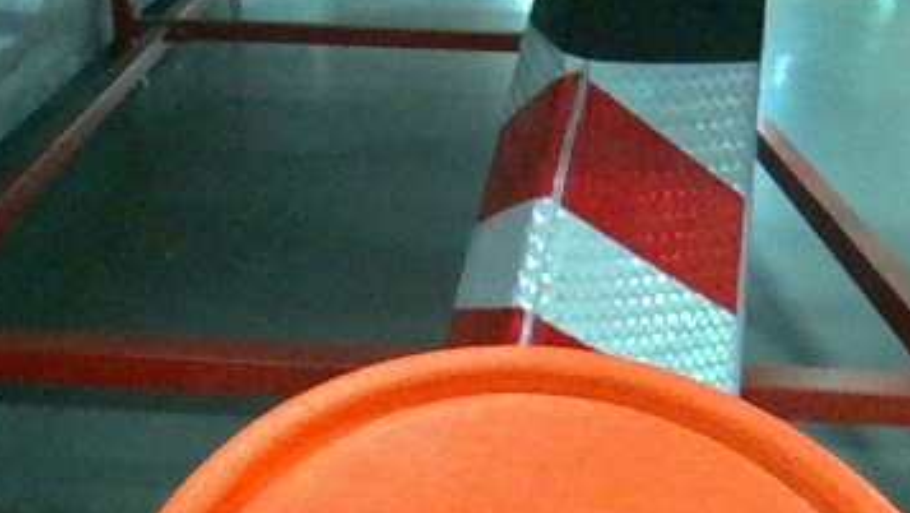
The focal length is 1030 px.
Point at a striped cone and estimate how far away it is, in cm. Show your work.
Position in the image: (607, 246)
Edge pixels: (527, 31), (758, 70)
Apparent size = sqrt((758 - 527)^2 + (70 - 31)^2) = 234 px
Physical size: about 12.6 cm
Depth = focal length * physical size / apparent size = 1030 * 12.6 / 234 = 55.5 cm
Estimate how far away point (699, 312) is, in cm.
57.7
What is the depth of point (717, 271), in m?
0.57
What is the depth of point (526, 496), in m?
0.06
